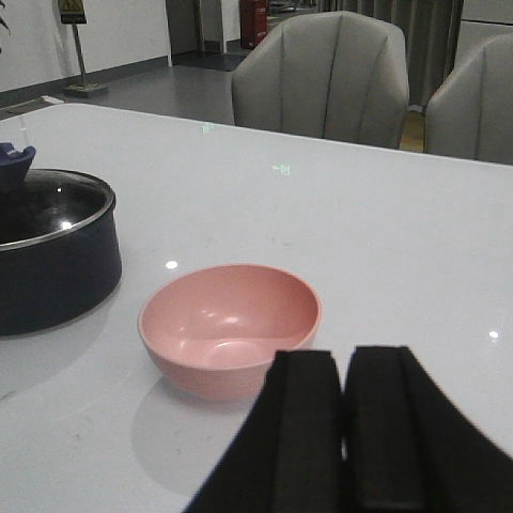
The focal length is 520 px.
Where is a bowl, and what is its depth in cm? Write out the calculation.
Position in the image: (229, 327)
Edges: (166, 378), (287, 272)
Size in the image = sqrt((287 - 166)^2 + (378 - 272)^2) = 161 px
Physical size ≈ 13.1 cm
Depth = focal length * physical size / size in the image = 520 * 13.1 / 161 = 42.3 cm
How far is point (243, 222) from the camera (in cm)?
65.7
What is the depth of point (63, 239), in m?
0.426
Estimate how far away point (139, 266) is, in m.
0.557
